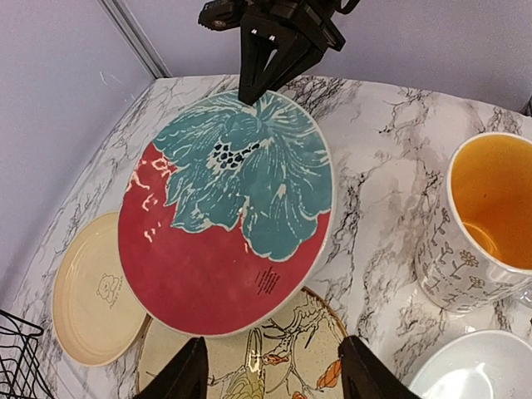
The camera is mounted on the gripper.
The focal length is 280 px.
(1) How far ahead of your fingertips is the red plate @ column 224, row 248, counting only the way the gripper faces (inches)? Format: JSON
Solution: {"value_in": 5}
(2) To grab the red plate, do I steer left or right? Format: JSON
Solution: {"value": "left"}
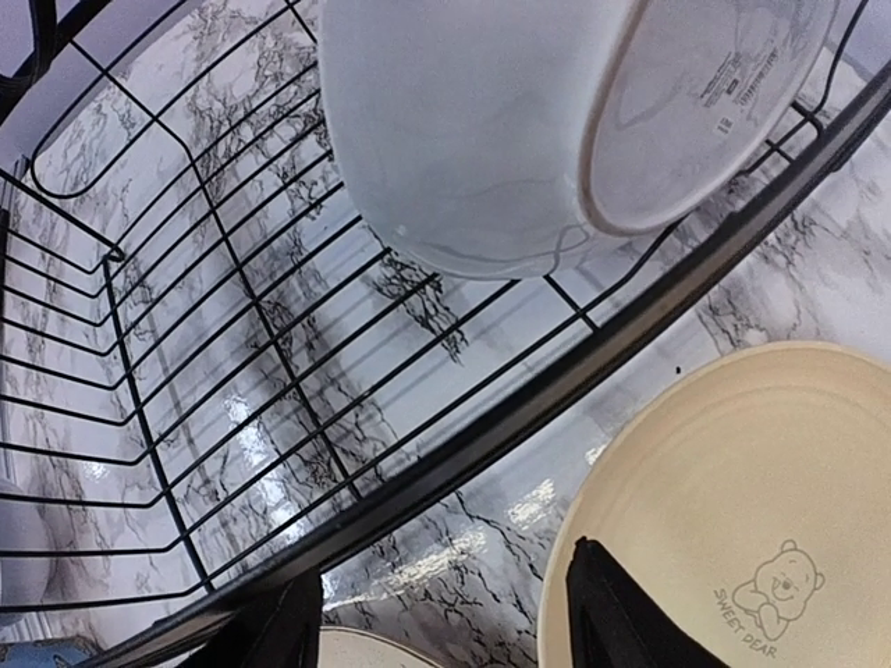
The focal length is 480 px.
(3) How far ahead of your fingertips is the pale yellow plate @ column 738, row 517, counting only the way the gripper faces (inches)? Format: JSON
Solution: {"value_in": 2}
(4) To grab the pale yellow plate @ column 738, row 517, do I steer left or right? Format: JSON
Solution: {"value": "right"}
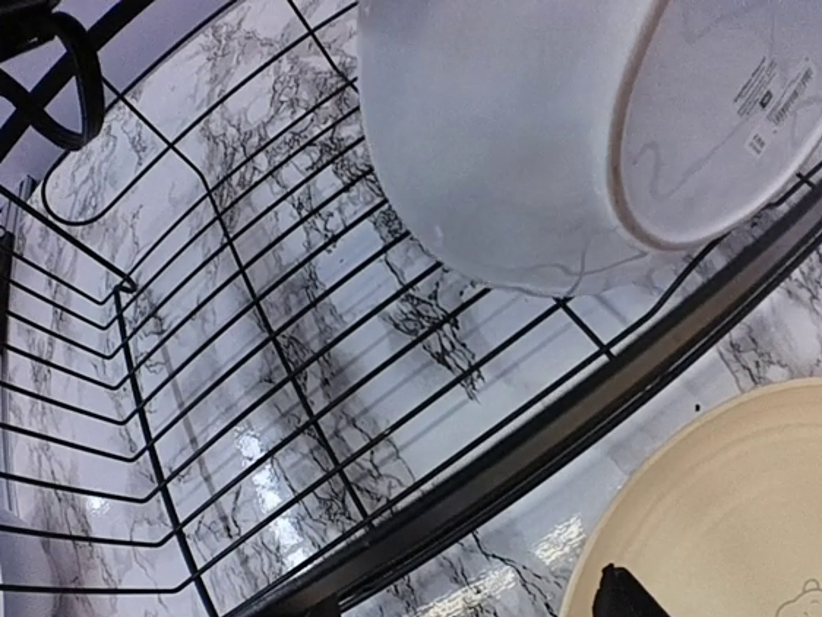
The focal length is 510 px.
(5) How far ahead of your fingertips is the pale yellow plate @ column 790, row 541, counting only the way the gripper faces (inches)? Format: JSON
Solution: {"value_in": 2}
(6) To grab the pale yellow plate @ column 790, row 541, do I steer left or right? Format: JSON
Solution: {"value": "right"}
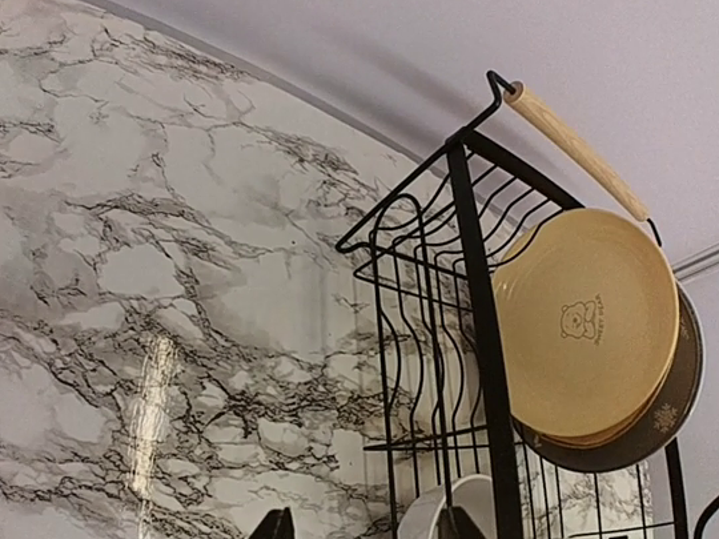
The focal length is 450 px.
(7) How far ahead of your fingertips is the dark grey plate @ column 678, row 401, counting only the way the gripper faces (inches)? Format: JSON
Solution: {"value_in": 7}
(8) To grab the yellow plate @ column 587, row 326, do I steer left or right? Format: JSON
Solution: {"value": "right"}
